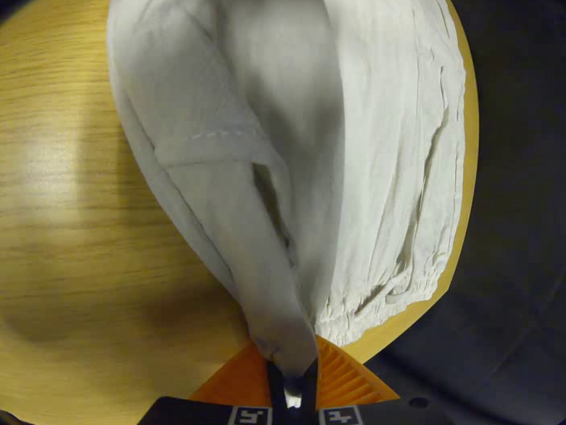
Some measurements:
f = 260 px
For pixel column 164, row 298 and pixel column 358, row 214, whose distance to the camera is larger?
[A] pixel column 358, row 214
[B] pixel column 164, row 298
[A]
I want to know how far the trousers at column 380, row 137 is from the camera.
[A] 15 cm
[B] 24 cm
[A]
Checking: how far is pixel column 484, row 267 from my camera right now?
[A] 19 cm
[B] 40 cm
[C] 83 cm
[B]
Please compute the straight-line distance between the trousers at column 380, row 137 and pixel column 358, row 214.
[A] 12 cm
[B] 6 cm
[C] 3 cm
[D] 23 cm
[B]
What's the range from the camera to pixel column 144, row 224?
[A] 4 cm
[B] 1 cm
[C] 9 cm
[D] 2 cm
[C]
